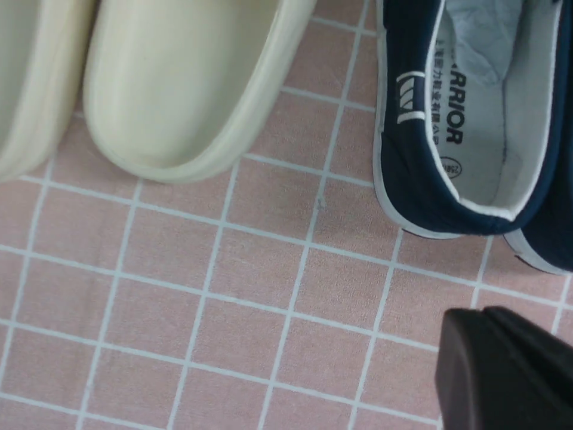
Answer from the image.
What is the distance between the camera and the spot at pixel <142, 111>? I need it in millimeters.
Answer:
292 millimeters
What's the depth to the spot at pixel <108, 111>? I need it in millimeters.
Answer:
282 millimeters
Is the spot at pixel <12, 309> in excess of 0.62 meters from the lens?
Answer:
No
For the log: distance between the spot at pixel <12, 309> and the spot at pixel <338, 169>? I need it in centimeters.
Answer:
20.7 centimeters
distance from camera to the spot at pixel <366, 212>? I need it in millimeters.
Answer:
315 millimeters
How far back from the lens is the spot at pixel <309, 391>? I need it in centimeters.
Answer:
31.7 centimeters
